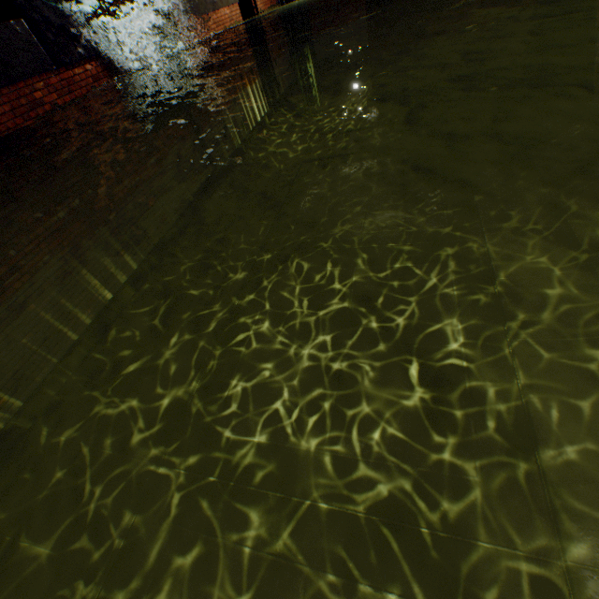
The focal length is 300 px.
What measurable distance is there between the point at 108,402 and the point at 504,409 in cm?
615

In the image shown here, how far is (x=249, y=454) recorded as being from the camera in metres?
4.36

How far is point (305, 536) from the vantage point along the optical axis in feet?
11.6

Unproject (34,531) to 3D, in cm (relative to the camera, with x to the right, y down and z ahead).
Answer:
(-362, 316, 409)

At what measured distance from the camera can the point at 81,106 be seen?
5.88 meters

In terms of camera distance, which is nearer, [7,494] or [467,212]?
[7,494]

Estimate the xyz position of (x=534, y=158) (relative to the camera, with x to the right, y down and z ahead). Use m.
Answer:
(5.26, -3.15, 6.69)

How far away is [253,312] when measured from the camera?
638 cm

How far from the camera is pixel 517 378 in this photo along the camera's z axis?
4082 mm

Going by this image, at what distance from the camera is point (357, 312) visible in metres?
5.83

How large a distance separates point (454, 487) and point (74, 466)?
538 centimetres

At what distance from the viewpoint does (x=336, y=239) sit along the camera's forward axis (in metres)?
7.29

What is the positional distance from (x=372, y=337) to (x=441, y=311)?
4.18ft

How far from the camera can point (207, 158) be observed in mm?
9812

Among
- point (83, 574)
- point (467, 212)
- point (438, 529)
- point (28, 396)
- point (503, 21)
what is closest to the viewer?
point (438, 529)

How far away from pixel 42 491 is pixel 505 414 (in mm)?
6561

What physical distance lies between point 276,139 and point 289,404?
10988mm

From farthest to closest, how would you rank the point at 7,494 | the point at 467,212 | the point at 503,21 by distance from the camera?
the point at 503,21 → the point at 467,212 → the point at 7,494

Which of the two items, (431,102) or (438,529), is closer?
(438,529)

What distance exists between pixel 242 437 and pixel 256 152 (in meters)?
10.3

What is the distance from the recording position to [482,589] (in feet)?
9.50

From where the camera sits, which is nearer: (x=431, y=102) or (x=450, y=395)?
(x=450, y=395)

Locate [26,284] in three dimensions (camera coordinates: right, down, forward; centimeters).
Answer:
(-457, -24, 502)
